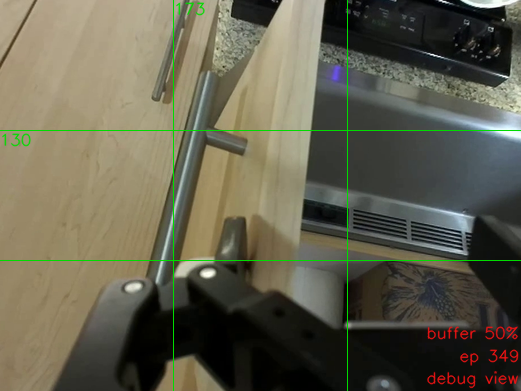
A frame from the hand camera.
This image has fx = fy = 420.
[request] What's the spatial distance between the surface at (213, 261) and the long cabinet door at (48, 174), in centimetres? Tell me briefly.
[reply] Roughly 46.8 cm in a straight line.
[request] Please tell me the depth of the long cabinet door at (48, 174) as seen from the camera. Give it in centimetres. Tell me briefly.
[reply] Maybe 52.1 cm.
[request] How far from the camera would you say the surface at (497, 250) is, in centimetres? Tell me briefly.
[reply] Estimated at 13.8 cm.
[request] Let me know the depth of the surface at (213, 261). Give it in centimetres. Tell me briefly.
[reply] It's about 12.3 cm away.
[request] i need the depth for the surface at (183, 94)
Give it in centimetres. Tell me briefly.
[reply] Around 60.6 cm.
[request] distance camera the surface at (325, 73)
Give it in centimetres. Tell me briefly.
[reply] I'd estimate 48.6 cm.
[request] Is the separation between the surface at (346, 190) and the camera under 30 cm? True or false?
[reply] false
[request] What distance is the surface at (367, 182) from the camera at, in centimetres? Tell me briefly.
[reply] The camera is 58.0 cm from the surface at (367, 182).
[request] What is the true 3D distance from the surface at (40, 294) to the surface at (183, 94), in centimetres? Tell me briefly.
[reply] It comes to 31.5 cm.
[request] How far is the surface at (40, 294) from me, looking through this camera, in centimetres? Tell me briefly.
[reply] Somewhere near 47.1 cm.
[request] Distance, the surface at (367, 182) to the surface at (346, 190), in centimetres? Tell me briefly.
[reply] Estimated: 3.1 cm.
